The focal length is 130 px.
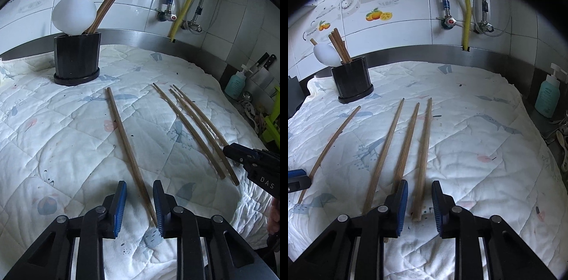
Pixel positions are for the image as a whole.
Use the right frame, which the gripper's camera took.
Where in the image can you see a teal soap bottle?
(547, 94)

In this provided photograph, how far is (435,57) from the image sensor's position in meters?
0.41

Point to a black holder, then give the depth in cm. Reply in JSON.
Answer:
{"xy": [352, 79], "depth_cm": 27.7}

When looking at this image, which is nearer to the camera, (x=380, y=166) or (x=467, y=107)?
(x=380, y=166)

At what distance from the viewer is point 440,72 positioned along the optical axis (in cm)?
40.8

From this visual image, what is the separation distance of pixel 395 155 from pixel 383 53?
0.43m

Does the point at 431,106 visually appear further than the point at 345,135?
Yes

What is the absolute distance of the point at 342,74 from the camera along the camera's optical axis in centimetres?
25.6

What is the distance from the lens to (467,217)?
0.213 ft

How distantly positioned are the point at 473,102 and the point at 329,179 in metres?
0.30

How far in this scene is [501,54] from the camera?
15.36 inches

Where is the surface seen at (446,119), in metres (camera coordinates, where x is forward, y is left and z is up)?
(0.221, -0.032, 0.034)

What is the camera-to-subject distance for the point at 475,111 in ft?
0.79

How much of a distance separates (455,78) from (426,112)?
0.727 feet

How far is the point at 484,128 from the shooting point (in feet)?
0.67

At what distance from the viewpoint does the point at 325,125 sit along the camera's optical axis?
23.2cm

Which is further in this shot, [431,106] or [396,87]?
[396,87]

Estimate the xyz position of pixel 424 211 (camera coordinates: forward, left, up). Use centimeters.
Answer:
(11.0, 0.3, -6.6)

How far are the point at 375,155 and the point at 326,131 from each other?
0.506 feet
